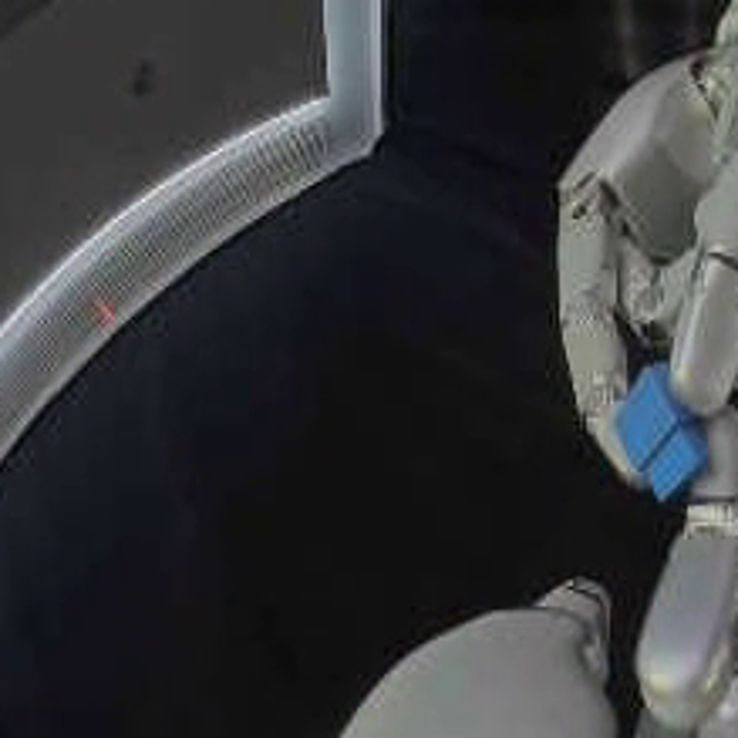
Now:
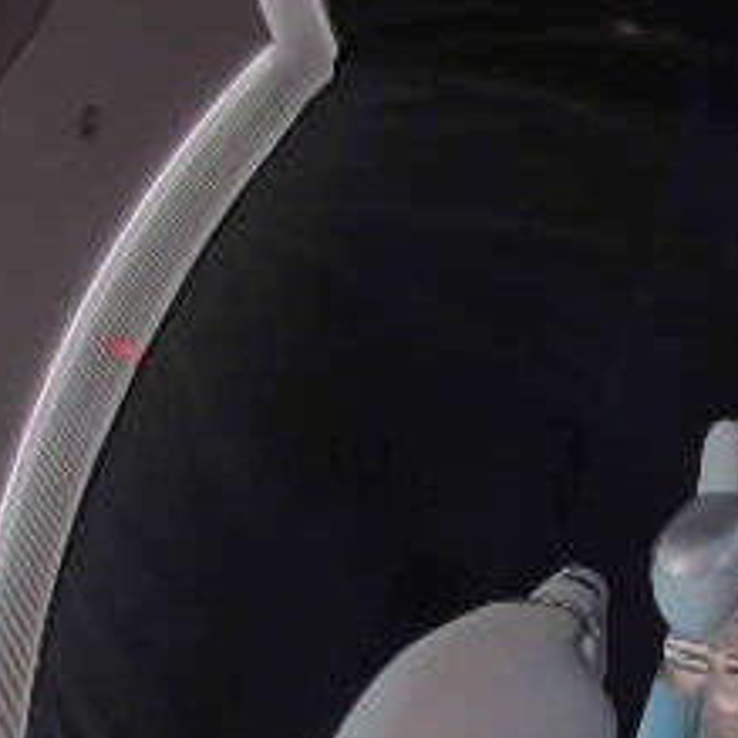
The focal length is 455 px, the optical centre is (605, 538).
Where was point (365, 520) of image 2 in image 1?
[272, 602]
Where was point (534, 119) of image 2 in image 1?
[531, 280]
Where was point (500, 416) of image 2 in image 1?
[423, 557]
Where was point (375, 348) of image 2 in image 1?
[327, 439]
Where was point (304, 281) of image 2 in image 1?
[284, 338]
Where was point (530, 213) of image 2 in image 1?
[502, 371]
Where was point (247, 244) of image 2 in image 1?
[246, 272]
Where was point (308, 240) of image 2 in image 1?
[299, 300]
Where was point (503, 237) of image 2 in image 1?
[472, 384]
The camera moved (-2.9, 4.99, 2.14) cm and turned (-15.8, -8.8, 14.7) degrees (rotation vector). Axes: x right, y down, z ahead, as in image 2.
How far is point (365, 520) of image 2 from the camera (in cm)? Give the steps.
Match in image 1: (272, 602)
Lens distortion: too large to triangulate
Estimated depth ≈ 72.5 cm
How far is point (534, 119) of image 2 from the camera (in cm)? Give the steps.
Match in image 1: (531, 280)
Lens distortion: too large to triangulate
Estimated depth ≈ 93.5 cm
